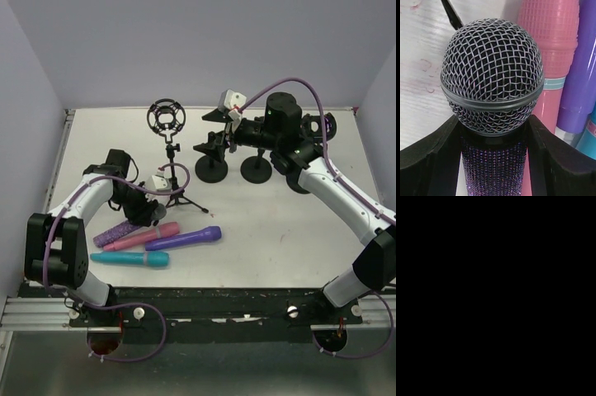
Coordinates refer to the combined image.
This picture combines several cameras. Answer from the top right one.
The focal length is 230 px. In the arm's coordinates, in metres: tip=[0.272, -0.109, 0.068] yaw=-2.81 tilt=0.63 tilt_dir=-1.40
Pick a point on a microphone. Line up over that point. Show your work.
Microphone: pixel (491, 83)
Spot straight below the gripper: (496, 120)
Error right in the picture ~ -0.005 m
Error up in the picture ~ 0.035 m
Picture right, in the arm's axes = (cos(yaw), sin(yaw)) = (cos(-2.81), sin(-2.81)) = (-0.946, -0.326)
Picture up, in the arm's axes = (-sin(yaw), cos(yaw)) = (0.326, -0.946)
Move = error right * picture right + error up * picture up = -0.005 * (-0.946, -0.326) + 0.035 * (0.326, -0.946) = (0.016, -0.031) m
Goal = tip + move = (0.272, -0.109) + (0.016, -0.031) = (0.288, -0.140) m
Length of the move = sqrt(0.016**2 + (-0.031)**2) = 0.035 m
Lined up already (within 0.02 m)? 0.035 >= 0.02, so no
